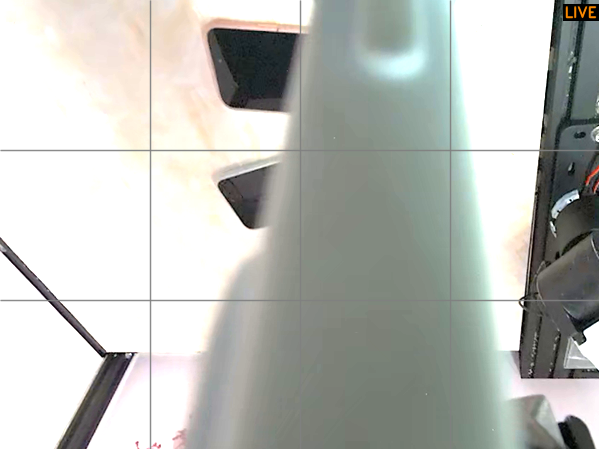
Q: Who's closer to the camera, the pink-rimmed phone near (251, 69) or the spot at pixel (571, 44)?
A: The spot at pixel (571, 44).
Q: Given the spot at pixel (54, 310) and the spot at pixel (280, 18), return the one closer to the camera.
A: The spot at pixel (280, 18).
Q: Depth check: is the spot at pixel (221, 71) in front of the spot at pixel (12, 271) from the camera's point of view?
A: Yep.
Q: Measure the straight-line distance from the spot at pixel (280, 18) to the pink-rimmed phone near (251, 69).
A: ~5.0 cm.
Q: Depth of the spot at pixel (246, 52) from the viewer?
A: ~46.8 cm.
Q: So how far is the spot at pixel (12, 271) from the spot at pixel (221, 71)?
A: ~51.3 cm.
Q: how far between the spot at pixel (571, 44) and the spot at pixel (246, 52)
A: ~28.1 cm.
